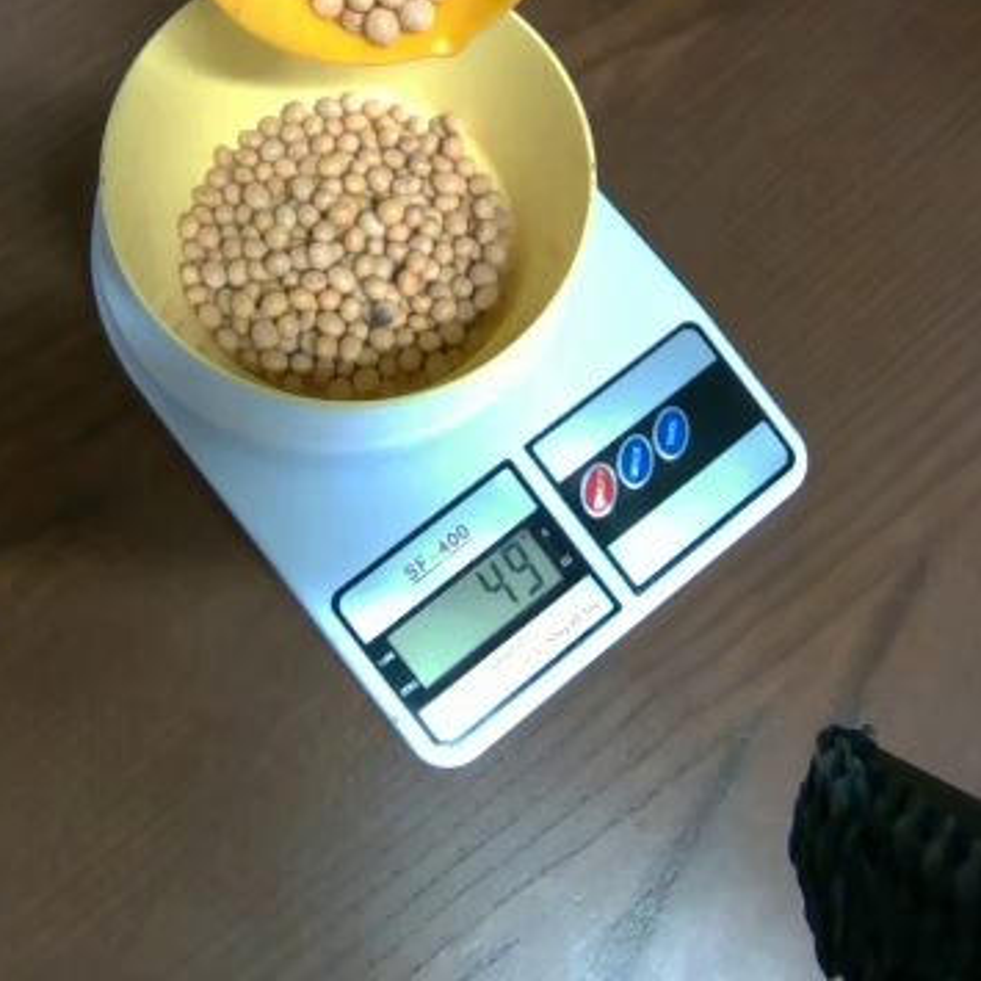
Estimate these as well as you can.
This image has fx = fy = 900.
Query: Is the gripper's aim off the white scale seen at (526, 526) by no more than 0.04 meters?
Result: no
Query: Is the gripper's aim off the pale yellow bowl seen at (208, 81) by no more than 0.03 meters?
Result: no
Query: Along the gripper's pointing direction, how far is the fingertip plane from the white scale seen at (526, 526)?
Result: It's 16.2 centimeters.
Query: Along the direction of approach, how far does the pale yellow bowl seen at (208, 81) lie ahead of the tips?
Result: 19.1 centimeters in the pointing direction.
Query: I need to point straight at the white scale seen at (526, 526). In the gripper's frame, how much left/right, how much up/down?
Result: You'd move 4.6 centimeters right and 5.5 centimeters down.
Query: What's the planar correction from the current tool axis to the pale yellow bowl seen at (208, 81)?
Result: Go 4.3 centimeters left and 6.4 centimeters up.
